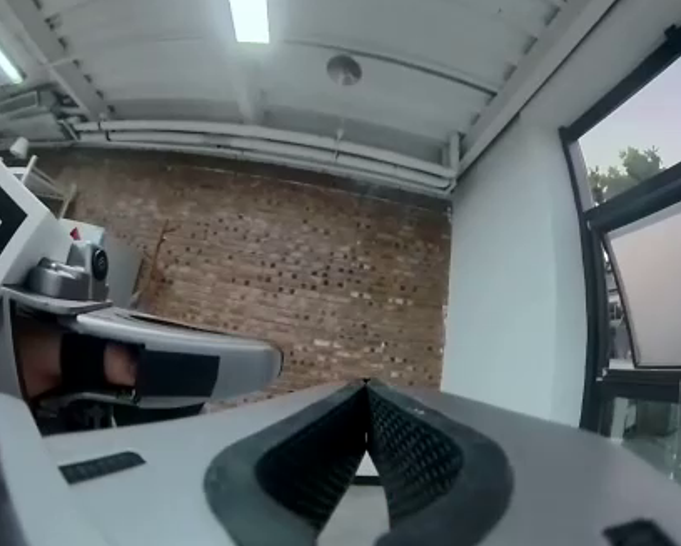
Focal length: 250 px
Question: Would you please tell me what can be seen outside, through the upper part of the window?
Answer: Green tree foliage and a pale sky can be seen through the upper part of the window.

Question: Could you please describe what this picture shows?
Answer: A wide-angle view from a gripper camera shows a room with a brick wall, a white ceiling with pipes and lights, a dark-framed window on the right, and a grey and white device on the left.

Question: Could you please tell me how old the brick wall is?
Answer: I'm sorry, but the photo can't show how old the brick wall is.

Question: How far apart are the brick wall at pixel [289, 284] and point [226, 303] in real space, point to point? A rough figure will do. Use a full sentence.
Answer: A string stretched from the brick wall at pixel [289, 284] to point [226, 303] would measure 52 centimeters.

